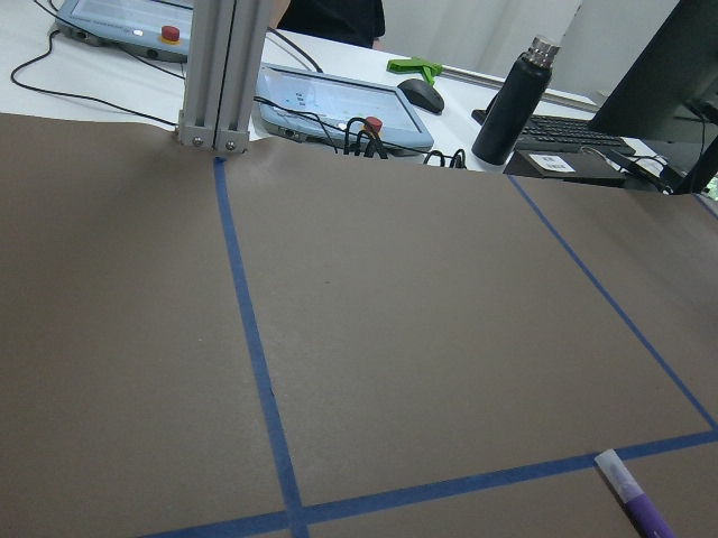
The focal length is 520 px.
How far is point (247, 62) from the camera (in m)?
0.479
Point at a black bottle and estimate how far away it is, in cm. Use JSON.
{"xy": [512, 107], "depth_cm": 92.3}
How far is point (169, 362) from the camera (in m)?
0.340
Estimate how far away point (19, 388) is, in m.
0.298
